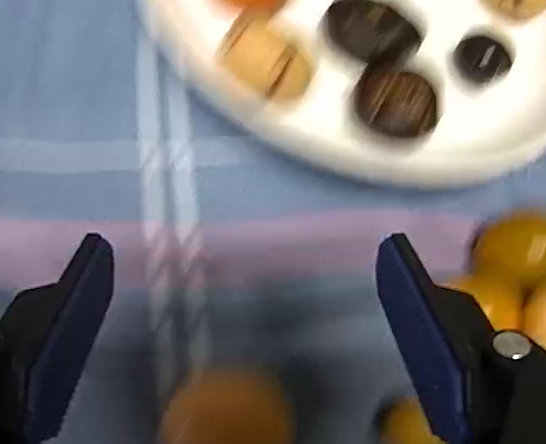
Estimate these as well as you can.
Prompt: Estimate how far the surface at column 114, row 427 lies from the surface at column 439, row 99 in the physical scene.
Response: ~19.1cm

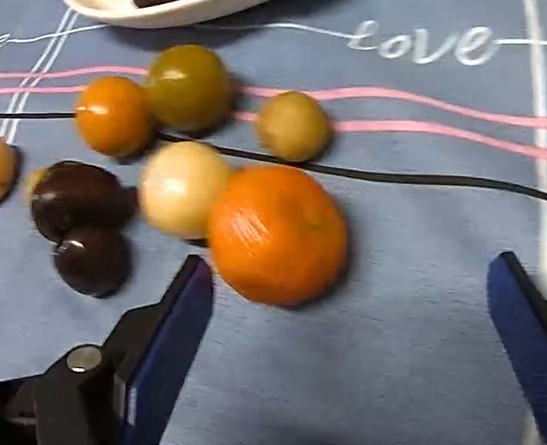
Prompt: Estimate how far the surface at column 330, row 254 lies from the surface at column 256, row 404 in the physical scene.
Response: ~5.7cm

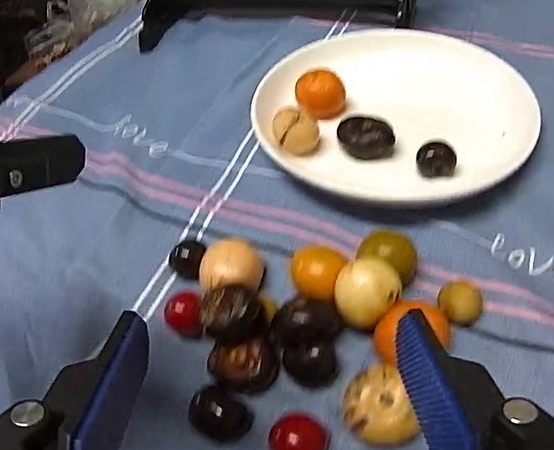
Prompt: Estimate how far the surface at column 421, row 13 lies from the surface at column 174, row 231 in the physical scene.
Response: ~41.9cm

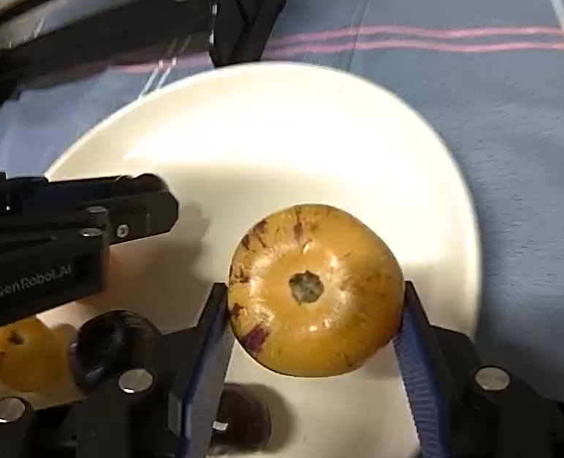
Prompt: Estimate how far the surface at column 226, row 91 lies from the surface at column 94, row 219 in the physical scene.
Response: ~13.9cm

